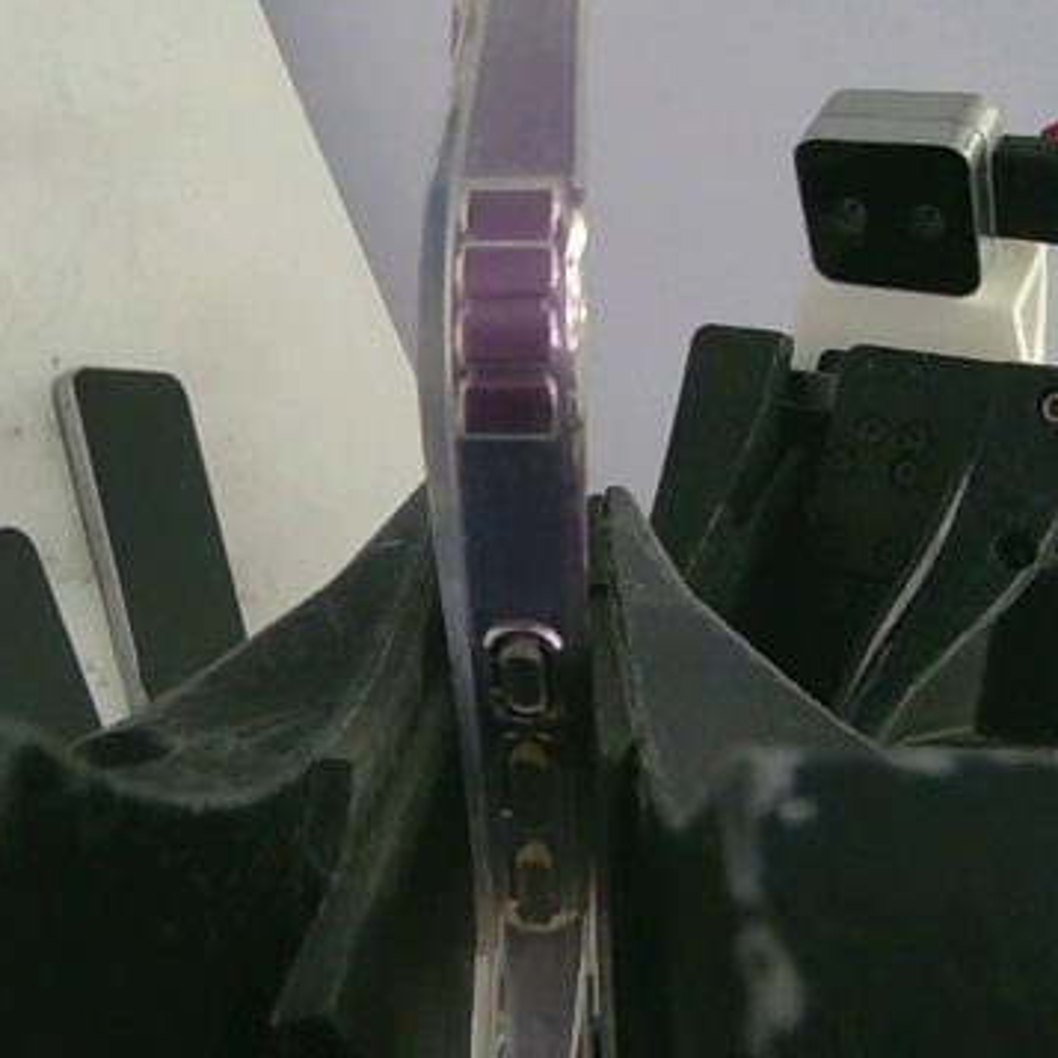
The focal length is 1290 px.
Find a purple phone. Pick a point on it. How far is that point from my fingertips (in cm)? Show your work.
Where the fingertips would meet: pixel (533, 508), depth ≈ 14.9 cm
Purple phone: pixel (502, 303), depth ≈ 8.3 cm
Forward = object depth − fingertip depth = 8.3 − 14.9 = -6.6 cm
Right of the fingertips ≈ 0.0 cm
Down from the fingertips ≈ -2.1 cm
Total distance = √(forward² + right² + down²) = √((-6.6)² + 0.0² + (-2.1)²) = 6.9 cm
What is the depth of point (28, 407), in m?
0.473
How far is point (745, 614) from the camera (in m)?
0.266
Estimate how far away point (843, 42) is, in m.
0.755
